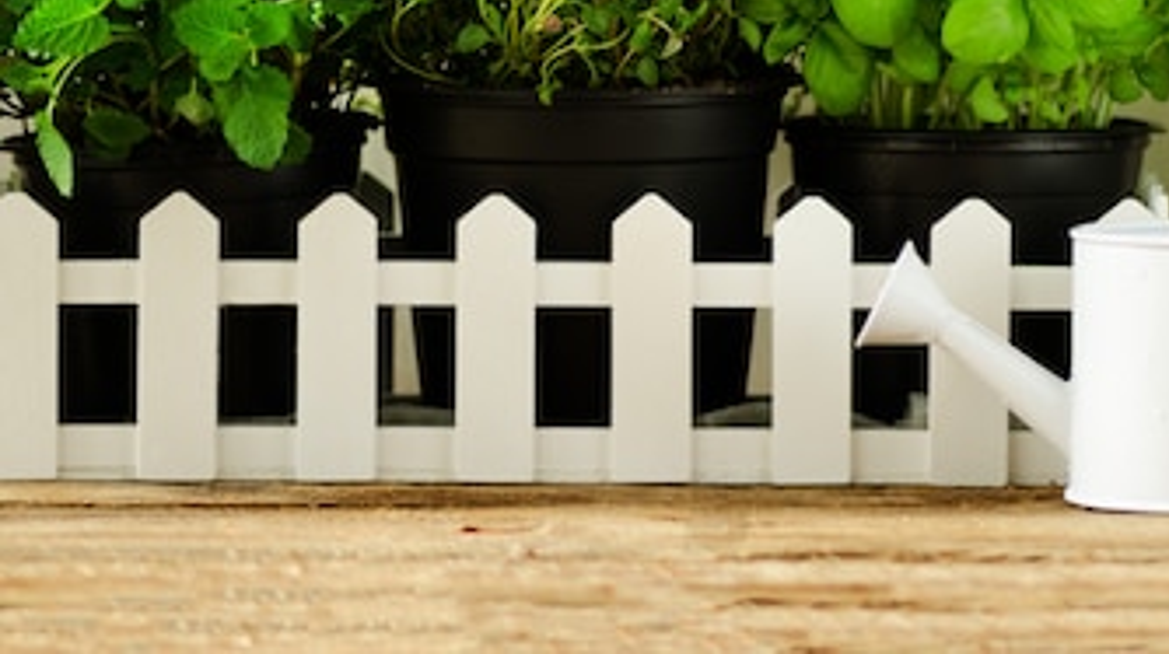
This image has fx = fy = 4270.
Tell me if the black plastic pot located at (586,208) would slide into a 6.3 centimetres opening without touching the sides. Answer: no
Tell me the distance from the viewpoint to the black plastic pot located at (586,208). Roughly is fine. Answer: 115 centimetres
